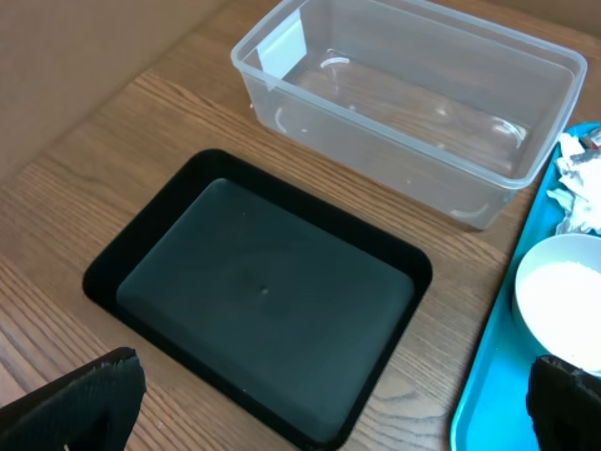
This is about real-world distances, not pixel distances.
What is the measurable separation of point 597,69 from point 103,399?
0.633 metres

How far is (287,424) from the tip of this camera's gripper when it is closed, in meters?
0.274

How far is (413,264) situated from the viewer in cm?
37.0

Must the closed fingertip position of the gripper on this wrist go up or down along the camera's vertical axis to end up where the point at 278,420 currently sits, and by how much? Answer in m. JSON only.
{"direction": "down", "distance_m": 0.127}

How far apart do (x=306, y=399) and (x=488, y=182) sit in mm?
235

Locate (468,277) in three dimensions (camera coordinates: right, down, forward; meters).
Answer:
(0.161, 0.050, 0.376)

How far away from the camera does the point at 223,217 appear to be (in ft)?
1.442

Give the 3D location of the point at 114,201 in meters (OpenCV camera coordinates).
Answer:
(-0.204, -0.027, 0.468)

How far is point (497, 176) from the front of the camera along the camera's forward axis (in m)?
0.315

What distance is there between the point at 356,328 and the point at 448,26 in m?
0.333

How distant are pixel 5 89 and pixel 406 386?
0.502 m

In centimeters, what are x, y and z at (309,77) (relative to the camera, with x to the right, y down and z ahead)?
(1.3, -19.3, 52.9)

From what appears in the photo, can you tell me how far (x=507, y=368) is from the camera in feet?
1.083

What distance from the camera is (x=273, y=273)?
40.1 centimetres

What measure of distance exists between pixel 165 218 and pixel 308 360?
205 mm

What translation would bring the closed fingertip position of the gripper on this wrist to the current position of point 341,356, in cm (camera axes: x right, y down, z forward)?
(2.8, 8.1, 26.0)

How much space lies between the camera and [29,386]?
380 mm

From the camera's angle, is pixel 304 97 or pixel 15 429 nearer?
pixel 15 429

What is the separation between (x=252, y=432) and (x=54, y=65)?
0.445 metres

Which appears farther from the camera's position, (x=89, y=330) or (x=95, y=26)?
(x=95, y=26)

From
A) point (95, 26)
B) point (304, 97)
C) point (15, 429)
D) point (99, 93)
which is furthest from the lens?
point (99, 93)

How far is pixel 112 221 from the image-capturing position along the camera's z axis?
0.455 meters

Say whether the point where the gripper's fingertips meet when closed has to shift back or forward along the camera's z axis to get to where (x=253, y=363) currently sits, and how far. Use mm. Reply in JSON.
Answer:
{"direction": "forward", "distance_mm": 267}

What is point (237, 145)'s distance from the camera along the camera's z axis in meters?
0.488

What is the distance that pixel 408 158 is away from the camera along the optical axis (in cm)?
36.9

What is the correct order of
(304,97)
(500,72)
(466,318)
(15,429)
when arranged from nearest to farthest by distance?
(15,429) → (466,318) → (304,97) → (500,72)
